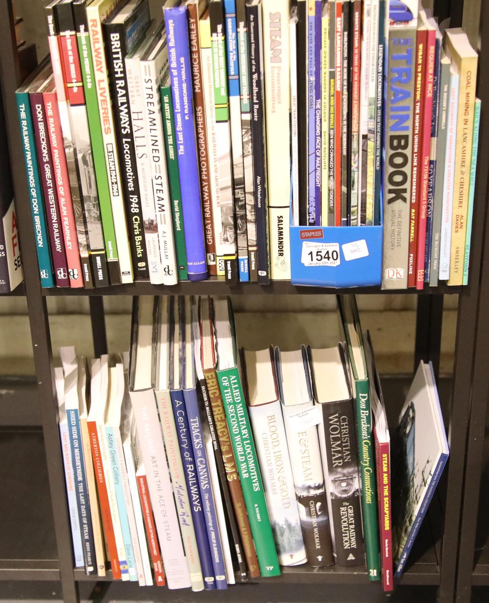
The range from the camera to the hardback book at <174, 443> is 1.300 m.
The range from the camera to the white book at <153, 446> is 1.303 m.
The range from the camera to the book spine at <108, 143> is 1.169 m.
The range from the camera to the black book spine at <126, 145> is 1.173 m.
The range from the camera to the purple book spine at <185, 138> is 1.159 m.
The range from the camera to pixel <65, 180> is 1.186 m.
